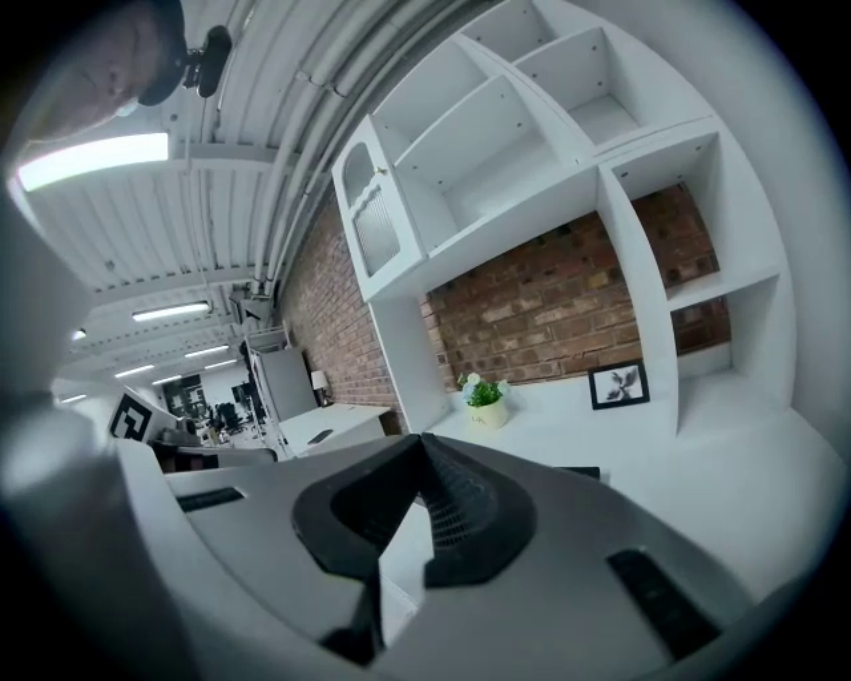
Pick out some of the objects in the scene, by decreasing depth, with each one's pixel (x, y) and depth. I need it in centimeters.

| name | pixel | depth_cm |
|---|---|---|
| white table lamp | [319, 379] | 189.1 |
| white desk | [351, 424] | 104.7 |
| green potted plant | [486, 402] | 56.6 |

